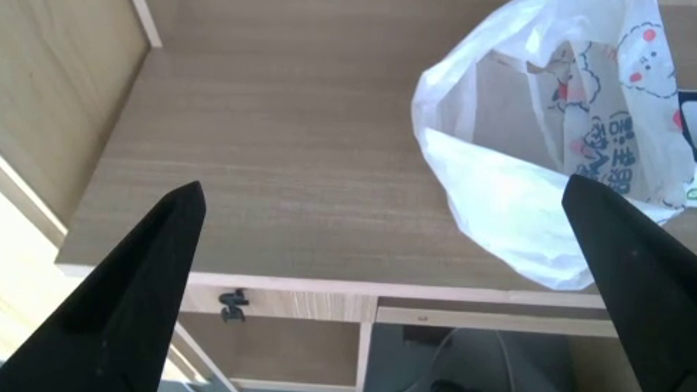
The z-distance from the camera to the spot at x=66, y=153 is 50cm.
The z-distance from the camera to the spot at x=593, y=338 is 102cm.
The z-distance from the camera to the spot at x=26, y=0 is 43cm.
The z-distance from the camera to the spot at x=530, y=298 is 45cm.
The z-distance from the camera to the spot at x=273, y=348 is 100cm.
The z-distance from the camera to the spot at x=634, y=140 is 49cm.
